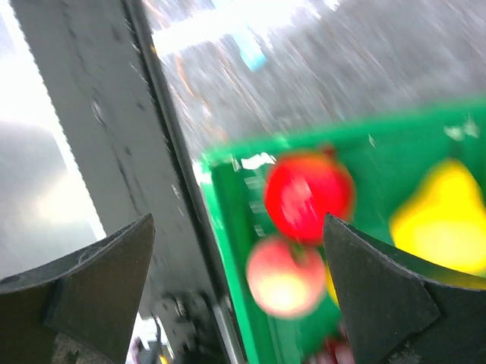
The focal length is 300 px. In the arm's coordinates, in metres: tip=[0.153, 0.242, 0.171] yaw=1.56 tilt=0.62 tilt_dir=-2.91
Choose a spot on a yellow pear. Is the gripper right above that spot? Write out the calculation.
Yellow pear: at (437, 227)
Spot straight below the gripper: (265, 163)
Offset right in the picture ≈ 0.141 m
Offset up in the picture ≈ -0.035 m
Picture right, in the arm's axes = (cos(yaw), sin(yaw)) = (cos(1.56), sin(1.56)) = (0.011, 1.000)
Picture up, in the arm's axes = (-sin(yaw), cos(yaw)) = (-1.000, 0.011)
Move = offset right · picture right + offset up · picture up = 0.141 · (0.011, 1.000) + (-0.035) · (-1.000, 0.011) = (0.037, 0.141) m
Target = tip + move = (0.153, 0.242) + (0.037, 0.141) = (0.190, 0.383) m
Distance to move = √(0.037² + 0.141²) = 0.146 m
Lined up (within 0.02 m)? 0.146 ≥ 0.02, so no
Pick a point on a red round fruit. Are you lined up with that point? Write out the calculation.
Red round fruit: at (309, 185)
Spot straight below the gripper: (265, 163)
Offset right in the picture ≈ 0.040 m
Offset up in the picture ≈ -0.004 m
Picture right, in the arm's axes = (cos(yaw), sin(yaw)) = (cos(1.56), sin(1.56)) = (0.011, 1.000)
Picture up, in the arm's axes = (-sin(yaw), cos(yaw)) = (-1.000, 0.011)
Move = offset right · picture right + offset up · picture up = 0.040 · (0.011, 1.000) + (-0.004) · (-1.000, 0.011) = (0.004, 0.040) m
Target = tip + move = (0.153, 0.242) + (0.004, 0.040) = (0.157, 0.282) m
Distance to move = √(0.004² + 0.040²) = 0.040 m
Lined up (within 0.02 m)? 0.040 ≥ 0.02, so no
